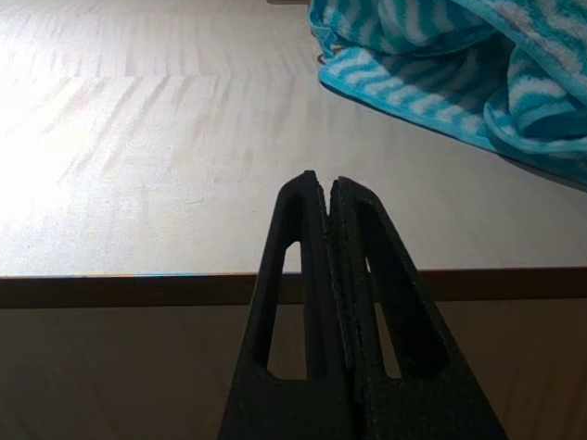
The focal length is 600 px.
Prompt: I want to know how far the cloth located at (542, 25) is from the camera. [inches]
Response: 12.3 in

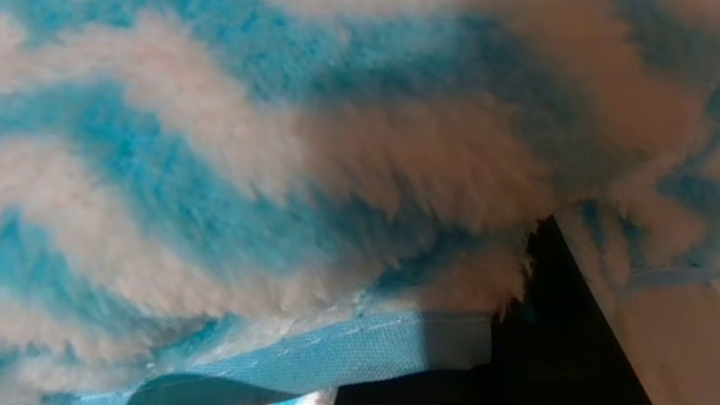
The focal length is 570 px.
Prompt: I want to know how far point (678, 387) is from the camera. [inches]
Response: 8.6 in

